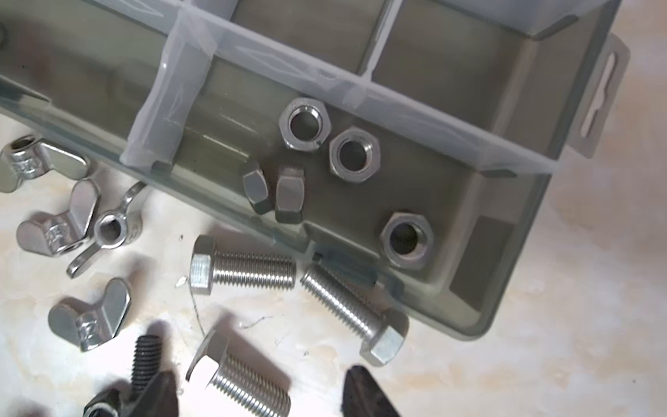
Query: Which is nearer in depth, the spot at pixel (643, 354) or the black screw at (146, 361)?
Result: The black screw at (146, 361)
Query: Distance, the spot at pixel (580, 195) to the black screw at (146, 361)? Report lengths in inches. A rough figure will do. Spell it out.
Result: Nine inches
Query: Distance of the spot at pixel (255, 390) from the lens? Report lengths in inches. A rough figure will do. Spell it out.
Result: Eight inches
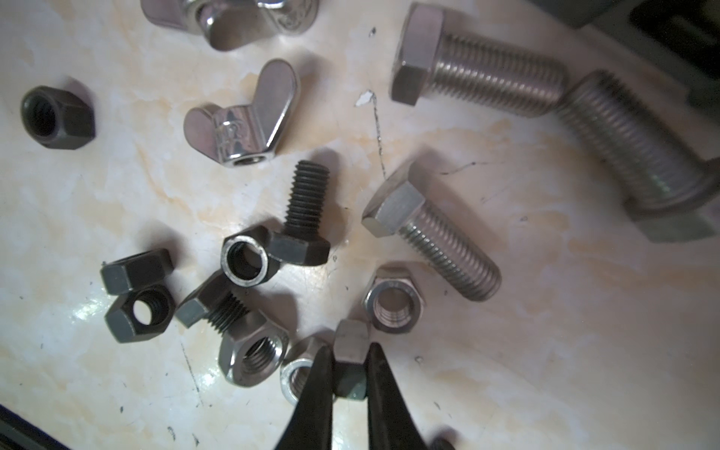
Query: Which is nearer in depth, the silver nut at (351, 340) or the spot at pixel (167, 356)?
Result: The silver nut at (351, 340)
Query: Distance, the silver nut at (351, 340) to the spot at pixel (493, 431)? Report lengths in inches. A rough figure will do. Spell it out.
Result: Three inches
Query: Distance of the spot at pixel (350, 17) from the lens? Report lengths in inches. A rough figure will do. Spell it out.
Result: Four inches
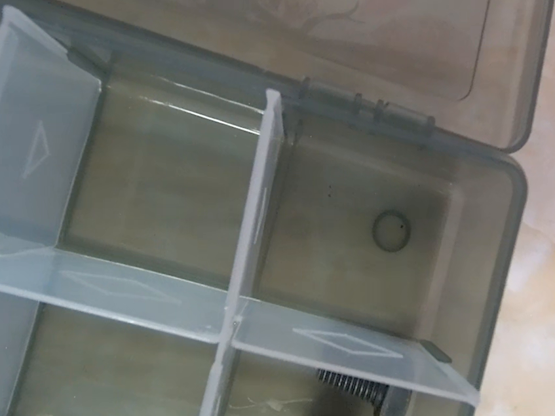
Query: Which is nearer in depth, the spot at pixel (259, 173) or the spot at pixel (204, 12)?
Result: The spot at pixel (259, 173)
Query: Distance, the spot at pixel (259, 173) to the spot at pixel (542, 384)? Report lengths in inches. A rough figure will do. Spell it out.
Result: Six inches
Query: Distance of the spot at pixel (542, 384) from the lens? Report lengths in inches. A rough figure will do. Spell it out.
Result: Seven inches
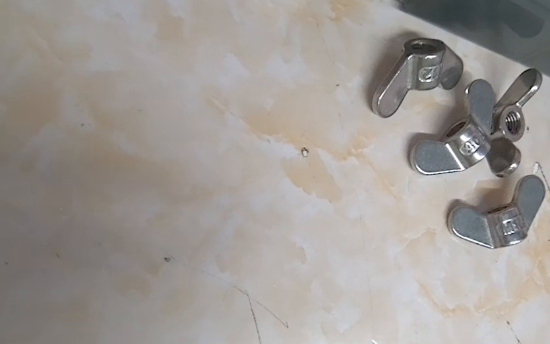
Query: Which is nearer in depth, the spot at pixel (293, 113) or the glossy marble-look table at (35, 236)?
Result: The glossy marble-look table at (35, 236)
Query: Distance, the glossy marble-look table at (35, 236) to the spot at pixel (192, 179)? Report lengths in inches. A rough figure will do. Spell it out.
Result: Two inches
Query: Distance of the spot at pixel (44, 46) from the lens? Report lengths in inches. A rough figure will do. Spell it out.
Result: Six inches
